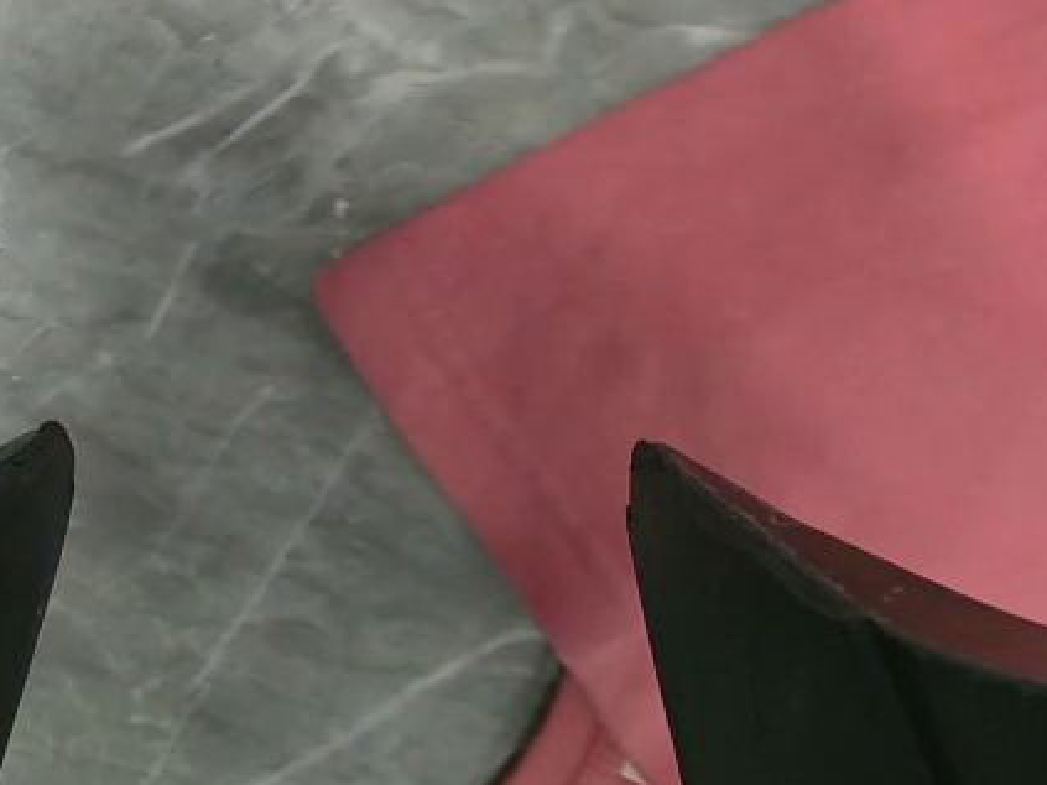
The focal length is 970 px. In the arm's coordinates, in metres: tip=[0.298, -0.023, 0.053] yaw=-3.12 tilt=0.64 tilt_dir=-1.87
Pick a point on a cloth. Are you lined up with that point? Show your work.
Cloth: pixel (860, 268)
Going straight down, the gripper lands at: (307, 375)
Error right in the picture ≈ 0.116 m
Error up in the picture ≈ 0.018 m
Picture right, in the arm's axes = (cos(yaw), sin(yaw)) = (cos(-3.12), sin(-3.12)) = (-1.000, -0.022)
Picture up, in the arm's axes = (-sin(yaw), cos(yaw)) = (0.022, -1.000)
Move = error right · picture right + error up · picture up = 0.116 · (-1.000, -0.022) + 0.018 · (0.022, -1.000) = (-0.116, -0.021) m
New position = tip + move = (0.298, -0.023) + (-0.116, -0.021) = (0.182, -0.044) m
Length of the move = √((-0.116)² + (-0.021)²) = 0.118 m
Lined up (within 0.02 m)? 0.118 ≥ 0.02, so no
